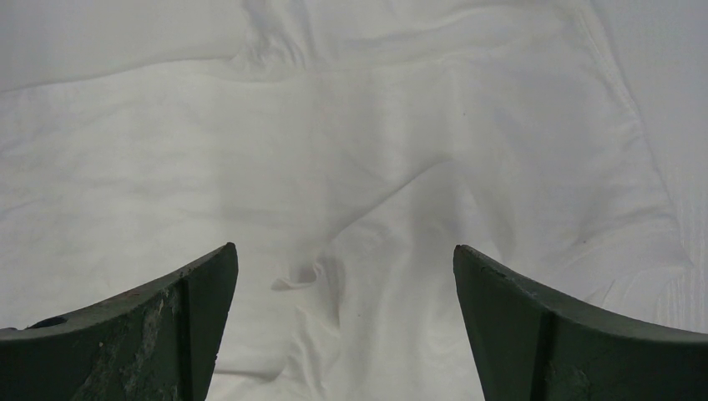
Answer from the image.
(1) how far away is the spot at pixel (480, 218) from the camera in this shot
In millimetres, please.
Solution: 221 mm.
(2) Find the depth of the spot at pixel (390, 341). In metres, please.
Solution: 0.234 m.
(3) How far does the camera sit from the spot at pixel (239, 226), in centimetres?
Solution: 25.6 cm.
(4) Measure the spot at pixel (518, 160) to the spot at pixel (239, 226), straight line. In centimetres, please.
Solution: 18.9 cm.
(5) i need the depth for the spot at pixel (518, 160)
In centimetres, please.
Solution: 21.6 cm.
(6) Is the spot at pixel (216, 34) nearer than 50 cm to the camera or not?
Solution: Yes.
